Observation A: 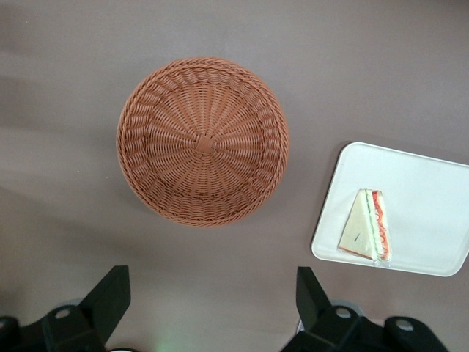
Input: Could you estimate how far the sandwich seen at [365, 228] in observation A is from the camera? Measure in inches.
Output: 21.6 inches
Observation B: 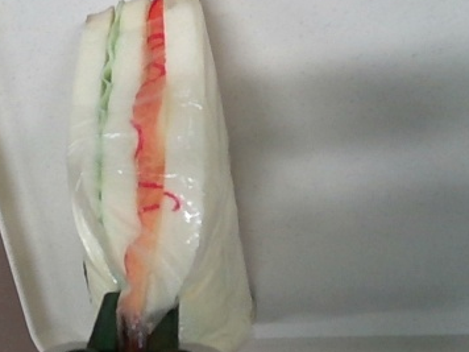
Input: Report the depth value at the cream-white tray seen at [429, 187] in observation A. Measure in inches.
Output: 23.9 inches
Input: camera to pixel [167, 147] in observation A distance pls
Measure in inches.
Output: 20.5 inches
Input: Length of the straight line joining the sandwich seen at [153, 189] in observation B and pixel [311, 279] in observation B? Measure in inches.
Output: 4.3 inches
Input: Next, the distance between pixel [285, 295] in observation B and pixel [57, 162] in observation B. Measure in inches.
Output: 4.8 inches
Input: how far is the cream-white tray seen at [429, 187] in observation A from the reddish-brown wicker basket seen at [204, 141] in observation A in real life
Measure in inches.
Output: 19.3 inches
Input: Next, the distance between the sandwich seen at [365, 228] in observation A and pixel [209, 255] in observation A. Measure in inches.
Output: 12.6 inches
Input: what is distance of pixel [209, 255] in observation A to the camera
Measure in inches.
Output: 24.0 inches
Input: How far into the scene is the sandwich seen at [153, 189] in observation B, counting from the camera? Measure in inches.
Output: 5.9 inches
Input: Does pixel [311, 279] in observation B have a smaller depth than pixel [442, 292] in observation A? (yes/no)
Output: Yes
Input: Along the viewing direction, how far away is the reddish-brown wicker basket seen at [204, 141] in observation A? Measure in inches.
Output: 20.4 inches
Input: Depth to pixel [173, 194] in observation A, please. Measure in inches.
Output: 21.4 inches
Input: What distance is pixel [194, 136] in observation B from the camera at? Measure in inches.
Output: 6.2 inches
